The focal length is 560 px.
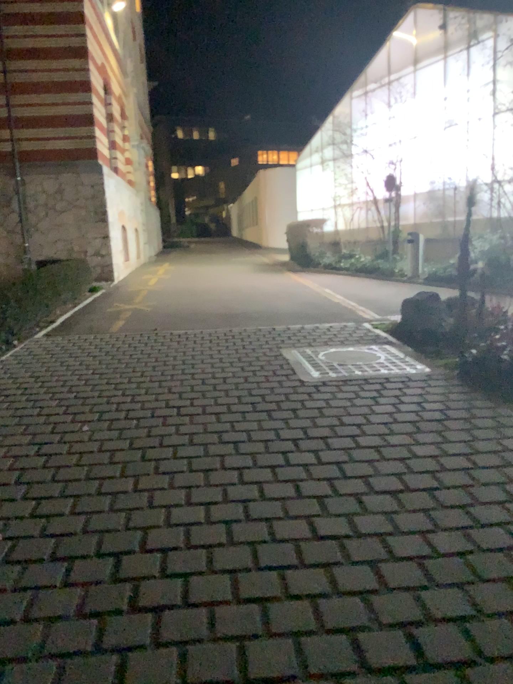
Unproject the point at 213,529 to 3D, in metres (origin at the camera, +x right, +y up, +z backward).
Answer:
(-0.20, -0.93, -2.68)

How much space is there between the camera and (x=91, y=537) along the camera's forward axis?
8.64 ft

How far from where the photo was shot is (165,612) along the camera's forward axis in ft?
6.91

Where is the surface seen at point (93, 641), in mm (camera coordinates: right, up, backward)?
(-569, -1079, -1970)

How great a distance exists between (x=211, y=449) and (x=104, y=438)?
0.78 metres

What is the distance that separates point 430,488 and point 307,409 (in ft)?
4.79

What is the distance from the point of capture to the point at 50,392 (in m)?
4.90

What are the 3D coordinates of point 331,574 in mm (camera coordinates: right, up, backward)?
(314, -993, -2318)

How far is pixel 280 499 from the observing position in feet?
9.70

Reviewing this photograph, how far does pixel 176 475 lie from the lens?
3.25 m

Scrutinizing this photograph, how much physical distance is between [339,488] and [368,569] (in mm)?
727

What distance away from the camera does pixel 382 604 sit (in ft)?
6.99

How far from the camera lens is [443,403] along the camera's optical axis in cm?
440

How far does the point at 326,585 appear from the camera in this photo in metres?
2.25

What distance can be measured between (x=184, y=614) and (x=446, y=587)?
103cm

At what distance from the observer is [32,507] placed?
2.93 metres

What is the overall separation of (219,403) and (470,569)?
2524 millimetres
